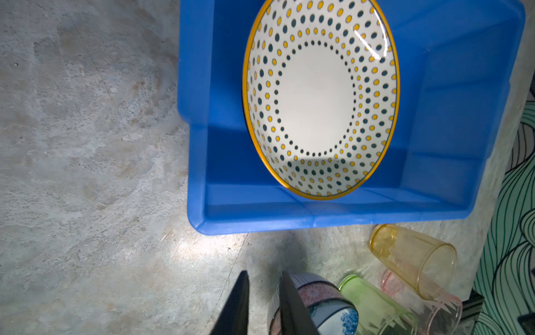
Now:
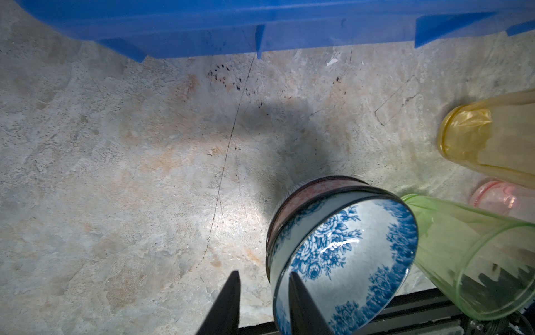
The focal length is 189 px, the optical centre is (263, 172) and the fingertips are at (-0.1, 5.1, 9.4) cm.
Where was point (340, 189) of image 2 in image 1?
[324, 300]
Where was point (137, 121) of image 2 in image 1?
[180, 223]
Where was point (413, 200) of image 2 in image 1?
[353, 281]
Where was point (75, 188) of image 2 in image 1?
[109, 273]
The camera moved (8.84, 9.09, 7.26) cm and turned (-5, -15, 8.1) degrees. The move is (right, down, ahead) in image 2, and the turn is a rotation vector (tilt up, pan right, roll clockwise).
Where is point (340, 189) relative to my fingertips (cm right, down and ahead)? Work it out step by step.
Same point in image 1: (324, 300)
Lens distortion: small, but non-square pixels can throw off triangulation
Depth by eye ≈ 12.2 cm
Right of the camera = (x − centre x) × depth / focal length = (340 − 263) × 12.2 / 189 = 5.0 cm
Down from the camera = (y − centre y) × depth / focal length = (189 − 172) × 12.2 / 189 = 1.1 cm
Offset = (right, down, depth) − fingertips = (5.0, 1.1, 12.2) − (-0.1, 5.1, 9.4) = (5.1, -4.0, 2.8) cm
Between the fingers? no
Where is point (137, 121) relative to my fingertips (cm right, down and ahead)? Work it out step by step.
Same point in image 1: (180, 223)
Lens distortion: small
With the camera's turn undone = (180, 223) rotated by (5, 15, -8.1) degrees = (241, 210)
Parallax in x = 241 − 137 = 104 px
Pixels from centre = 241 − 263 = -22 px
Depth = (focal length × move right − pixels from centre × move ahead) / parallax = (189 × 8.84 − (-22) × 7.26) / 104 = (1670.76 − (-159.72)) / 104 = 1830.48 / 104 = 17.6 cm
Right of the camera ≈ -11.8 cm
Down from the camera ≈ -4.5 cm
Offset = (right, down, depth) − fingertips = (-11.8, -4.5, 17.6) − (-0.1, 5.1, 9.4) = (-11.7, -9.6, 8.2) cm
Between the fingers? no
